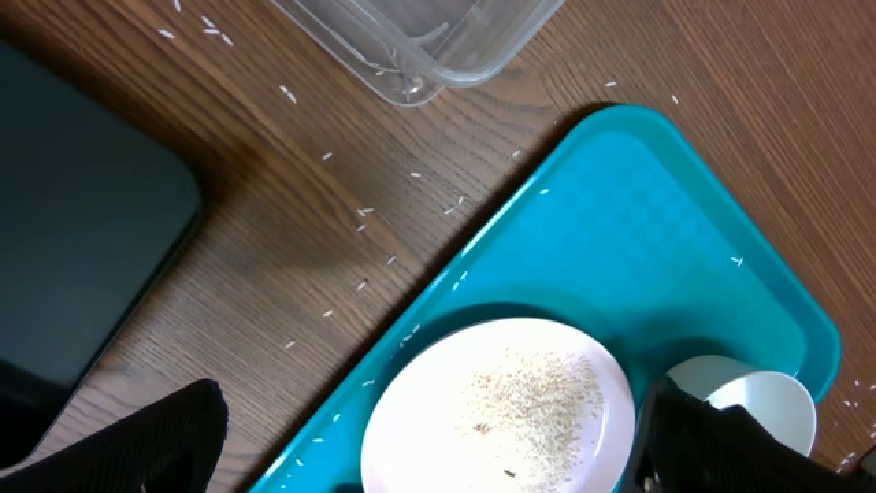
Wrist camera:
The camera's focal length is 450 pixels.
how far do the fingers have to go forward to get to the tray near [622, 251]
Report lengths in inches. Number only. 7.7
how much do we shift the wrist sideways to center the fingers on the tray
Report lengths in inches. 4.8 right
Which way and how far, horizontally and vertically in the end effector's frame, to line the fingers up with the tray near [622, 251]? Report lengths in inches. 4.8 right, 2.4 down
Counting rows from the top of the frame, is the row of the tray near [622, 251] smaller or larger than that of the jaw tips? smaller
